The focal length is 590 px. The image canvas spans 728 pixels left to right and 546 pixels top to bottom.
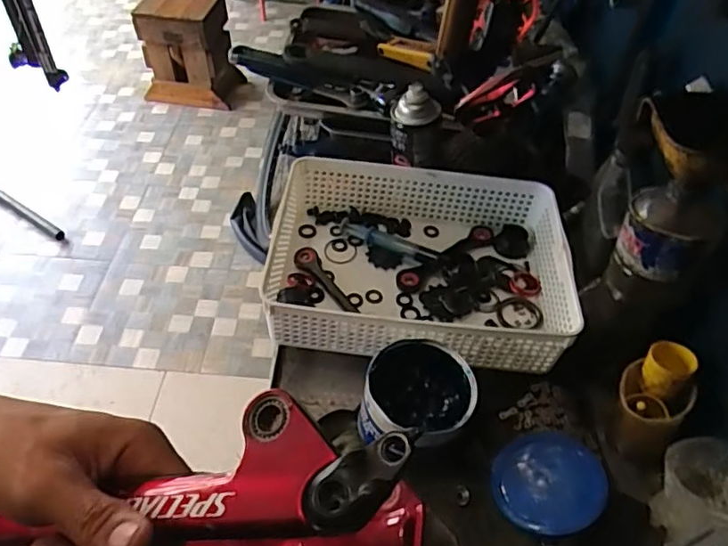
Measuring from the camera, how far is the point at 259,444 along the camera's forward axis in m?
0.256

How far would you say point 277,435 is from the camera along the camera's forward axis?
0.843 ft

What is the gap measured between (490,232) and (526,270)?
0.233 ft

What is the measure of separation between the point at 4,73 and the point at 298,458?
2.692m

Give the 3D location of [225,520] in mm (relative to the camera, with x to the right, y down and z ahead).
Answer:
(-59, 105, 245)

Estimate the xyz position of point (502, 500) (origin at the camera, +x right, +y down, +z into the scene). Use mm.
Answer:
(128, 211, 556)

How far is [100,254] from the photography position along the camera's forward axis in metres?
1.941

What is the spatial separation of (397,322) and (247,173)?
1837 mm

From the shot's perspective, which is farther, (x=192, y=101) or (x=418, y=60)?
(x=192, y=101)

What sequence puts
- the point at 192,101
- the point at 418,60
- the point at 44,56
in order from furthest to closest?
the point at 192,101 → the point at 44,56 → the point at 418,60

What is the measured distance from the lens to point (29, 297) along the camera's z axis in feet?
5.908

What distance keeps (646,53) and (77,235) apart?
183.6 cm

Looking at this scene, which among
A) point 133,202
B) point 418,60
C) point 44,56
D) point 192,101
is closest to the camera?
point 418,60

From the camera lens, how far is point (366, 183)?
76.6 cm

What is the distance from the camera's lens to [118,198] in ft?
6.947

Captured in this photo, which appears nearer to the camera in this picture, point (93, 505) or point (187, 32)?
point (93, 505)

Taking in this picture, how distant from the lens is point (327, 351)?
0.641m

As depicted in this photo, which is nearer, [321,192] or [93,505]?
[93,505]

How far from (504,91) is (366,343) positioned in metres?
0.392

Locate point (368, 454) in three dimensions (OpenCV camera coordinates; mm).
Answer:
(1, 75, 243)

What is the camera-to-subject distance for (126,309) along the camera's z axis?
177.5 cm

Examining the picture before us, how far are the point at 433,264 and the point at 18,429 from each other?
1.715 ft

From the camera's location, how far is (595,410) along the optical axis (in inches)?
25.04
